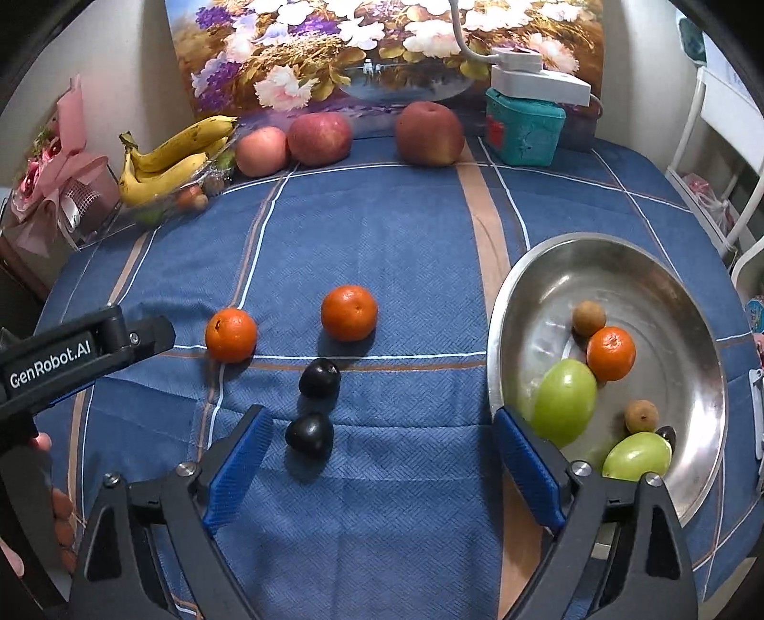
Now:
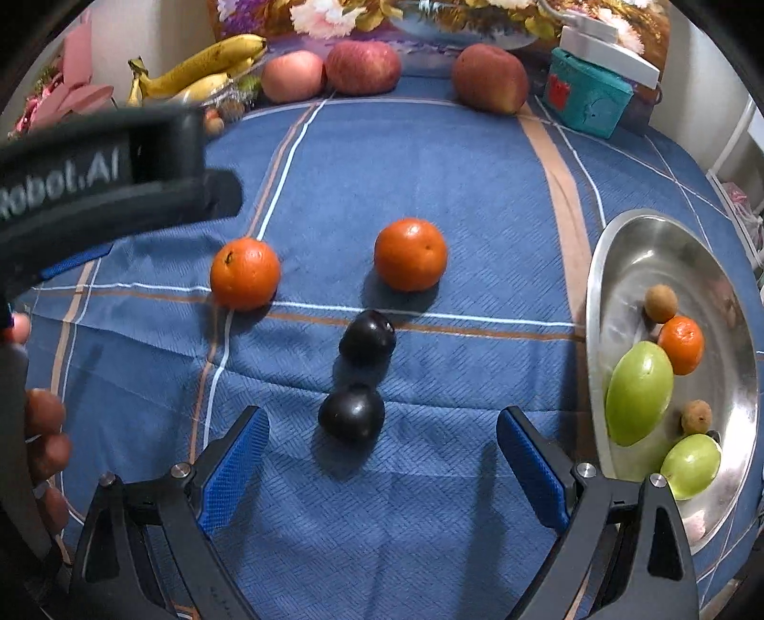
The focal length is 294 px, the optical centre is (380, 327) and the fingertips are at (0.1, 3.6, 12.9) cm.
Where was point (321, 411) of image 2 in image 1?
[286, 433]
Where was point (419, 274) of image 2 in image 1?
[353, 329]
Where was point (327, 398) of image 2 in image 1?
[291, 423]
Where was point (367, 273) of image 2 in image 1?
[321, 329]
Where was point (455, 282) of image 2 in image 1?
[388, 330]
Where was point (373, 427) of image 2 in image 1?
[324, 442]
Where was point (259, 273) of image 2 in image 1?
[241, 335]
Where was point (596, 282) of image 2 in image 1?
[499, 314]
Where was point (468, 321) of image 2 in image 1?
[398, 360]
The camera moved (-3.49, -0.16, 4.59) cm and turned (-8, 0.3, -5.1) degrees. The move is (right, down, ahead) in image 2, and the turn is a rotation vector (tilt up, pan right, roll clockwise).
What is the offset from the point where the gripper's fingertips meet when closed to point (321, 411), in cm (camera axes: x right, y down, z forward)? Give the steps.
Match in image 1: (286, 433)
Lens distortion: too large to triangulate
Depth ≈ 12.0 cm
Right of the camera ≈ -2.5 cm
Down from the camera ≈ 3.6 cm
Offset = (right, down, depth) − fingertips = (-2.5, 3.6, 12.0) − (0.1, 3.6, 12.9) = (-2.6, 0.0, -0.9) cm
Between the fingers? maybe
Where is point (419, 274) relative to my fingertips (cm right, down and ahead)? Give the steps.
Match in image 1: (353, 329)
Lens distortion: small
With the camera's turn undone = (353, 329) rotated by (8, -0.3, 5.1) degrees = (353, 285)
Parallax in x = 353 − 419 = -66 px
Pixels from centre = 353 − 380 = -27 px
Depth = (focal length × move right − pixels from centre × move ahead) ÷ parallax = (294 × (-3.49) − (-27) × 4.59) ÷ (-66) = (-1026.06 − (-123.93)) ÷ (-66) = -902.13 ÷ (-66) = 13.7 cm
Right of the camera = (x − centre x) × depth ÷ focal length = (419 − 380) × 13.7 ÷ 294 = 1.8 cm
Down from the camera = (y − centre y) × depth ÷ focal length = (274 − 327) × 13.7 ÷ 294 = -2.5 cm
Offset = (right, down, depth) − fingertips = (1.8, -2.5, 13.7) − (0.1, 3.6, 12.9) = (1.7, -6.1, 0.8) cm
Between the fingers? no
